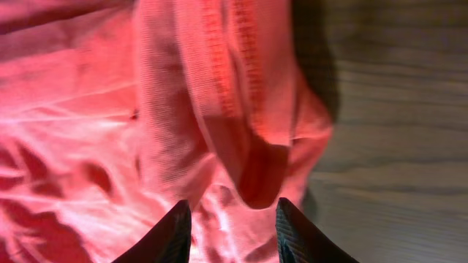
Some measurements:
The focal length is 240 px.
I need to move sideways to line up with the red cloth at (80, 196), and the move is 0.138 m to the left.
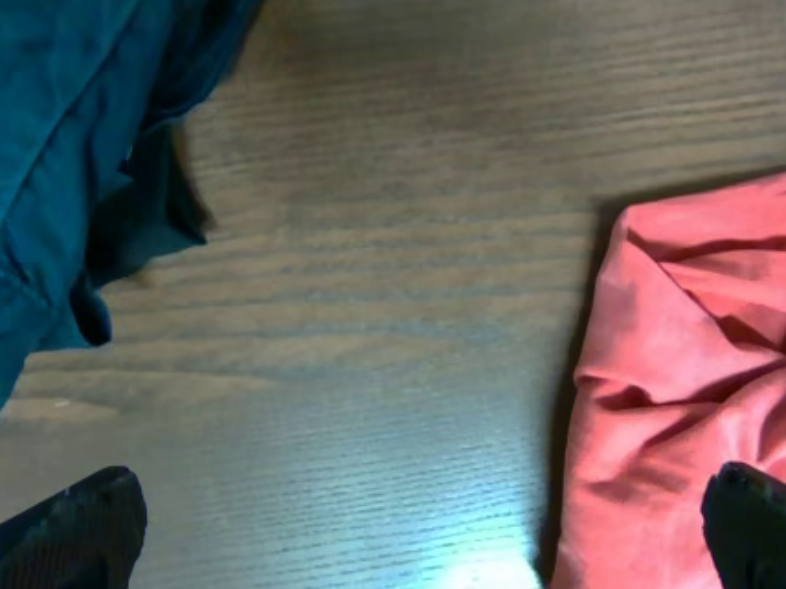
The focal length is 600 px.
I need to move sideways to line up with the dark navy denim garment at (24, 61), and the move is 0.117 m to the left.
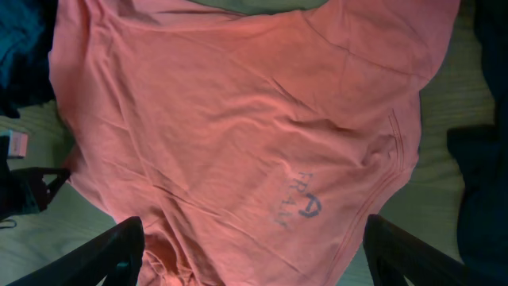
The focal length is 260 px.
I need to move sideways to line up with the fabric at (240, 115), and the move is 0.019 m to the left.
